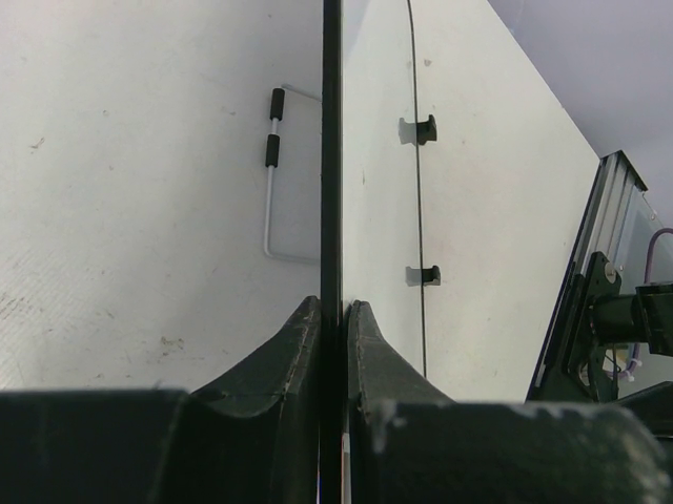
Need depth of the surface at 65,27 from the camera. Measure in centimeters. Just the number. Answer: 31.3
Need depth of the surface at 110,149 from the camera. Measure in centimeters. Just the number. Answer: 31.4
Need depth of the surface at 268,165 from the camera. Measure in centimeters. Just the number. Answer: 37.4
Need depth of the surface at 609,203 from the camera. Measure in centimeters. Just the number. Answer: 68.0
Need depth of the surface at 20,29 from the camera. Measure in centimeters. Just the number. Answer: 29.8
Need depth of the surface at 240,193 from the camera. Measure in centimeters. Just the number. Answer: 35.9
